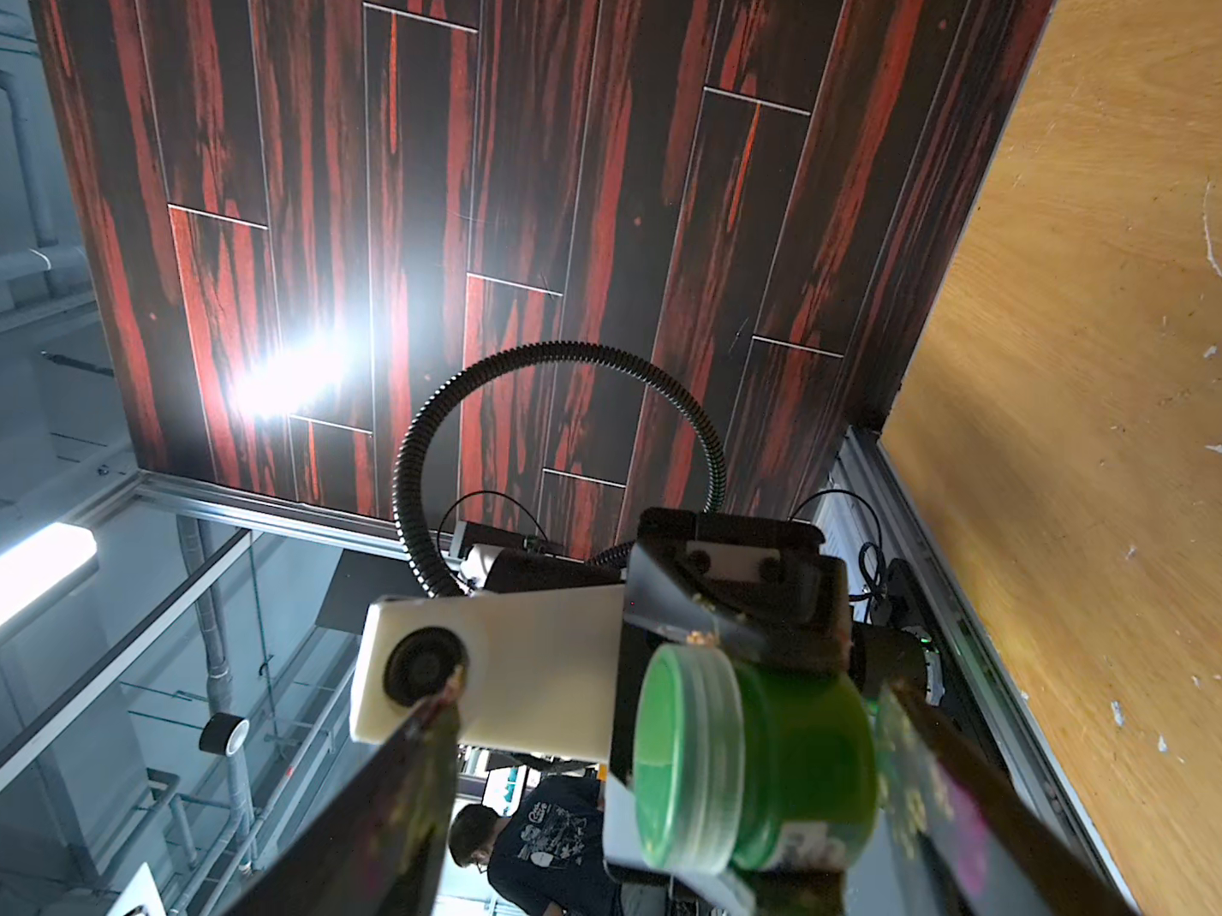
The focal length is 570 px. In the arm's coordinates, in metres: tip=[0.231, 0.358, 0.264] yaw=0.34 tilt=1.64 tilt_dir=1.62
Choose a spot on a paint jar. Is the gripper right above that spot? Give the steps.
Paint jar: at (754, 764)
Where the gripper would land: (720, 741)
Gap right in the picture ≈ -0.002 m
Gap up in the picture ≈ -0.002 m
Picture right, in the arm's axes = (cos(yaw), sin(yaw)) = (cos(0.34), sin(0.34)) = (0.943, 0.333)
Picture up, in the arm's axes = (-sin(yaw), cos(yaw)) = (-0.333, 0.943)
Move = gap right × picture right + gap up × picture up = -0.002 × (0.943, 0.333) + (-0.002) × (-0.333, 0.943) = (-0.001, -0.003) m
Target = tip + move = (0.231, 0.358) + (-0.001, -0.003) = (0.230, 0.355) m
Distance to move = √((-0.001)² + (-0.003)²) = 0.003 m
Lined up (within 0.02 m)? 0.003 < 0.02, so yes
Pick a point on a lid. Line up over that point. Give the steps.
Lid: at (691, 728)
Where the gripper would land: (720, 741)
Gap right in the picture ≈ 0.000 m
Gap up in the picture ≈ 0.000 m
Picture right, in the arm's axes = (cos(yaw), sin(yaw)) = (cos(0.34), sin(0.34)) = (0.943, 0.333)
Picture up, in the arm's axes = (-sin(yaw), cos(yaw)) = (-0.333, 0.943)
Move = gap right × picture right + gap up × picture up = 0.000 × (0.943, 0.333) + 0.000 × (-0.333, 0.943) = (0.000, 0.000) m
Target = tip + move = (0.231, 0.358) + (0.000, 0.000) = (0.231, 0.358) m
Distance to move = √(0.000² + 0.000²) = 0.000 m
Lined up before moving (within 0.02 m)? 0.000 < 0.02, so yes
